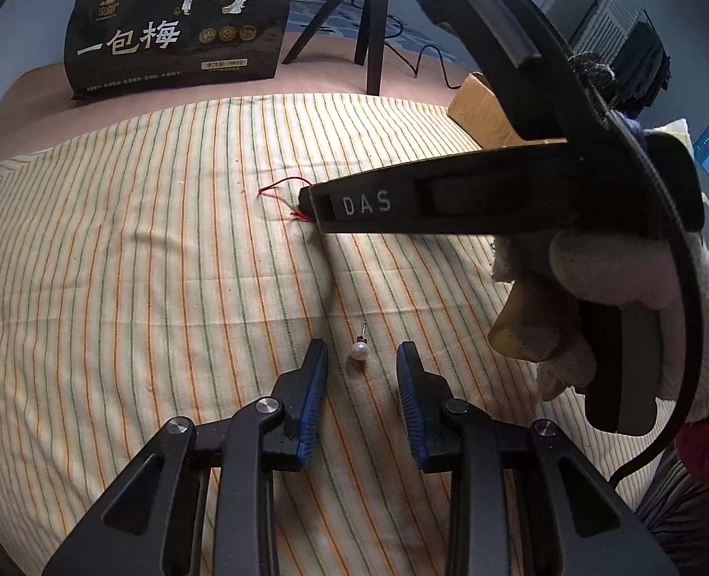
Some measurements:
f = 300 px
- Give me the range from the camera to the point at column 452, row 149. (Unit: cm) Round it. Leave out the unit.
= 25
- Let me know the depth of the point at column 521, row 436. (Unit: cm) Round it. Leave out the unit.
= 6
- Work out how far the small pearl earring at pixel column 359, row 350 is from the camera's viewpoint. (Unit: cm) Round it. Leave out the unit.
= 13
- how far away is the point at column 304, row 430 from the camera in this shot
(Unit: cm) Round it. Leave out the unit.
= 7
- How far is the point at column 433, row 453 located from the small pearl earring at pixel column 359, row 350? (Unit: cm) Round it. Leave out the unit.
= 7
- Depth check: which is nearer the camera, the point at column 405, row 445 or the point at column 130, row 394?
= point at column 130, row 394
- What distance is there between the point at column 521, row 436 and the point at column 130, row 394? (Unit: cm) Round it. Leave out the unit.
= 14
